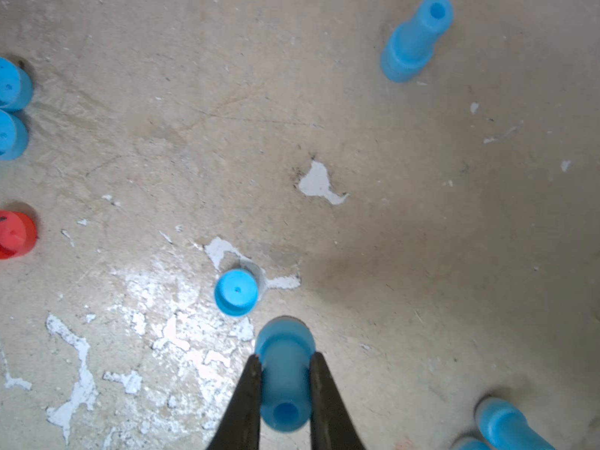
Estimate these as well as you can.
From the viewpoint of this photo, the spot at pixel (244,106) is 0.153 m away.
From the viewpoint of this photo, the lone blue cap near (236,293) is 0.153 m away.
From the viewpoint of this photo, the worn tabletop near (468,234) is 0.173 m away.
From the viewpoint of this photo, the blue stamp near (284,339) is 0.101 m away.
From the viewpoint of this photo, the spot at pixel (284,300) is 0.159 m away.
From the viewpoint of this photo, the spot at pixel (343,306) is 0.164 m away.
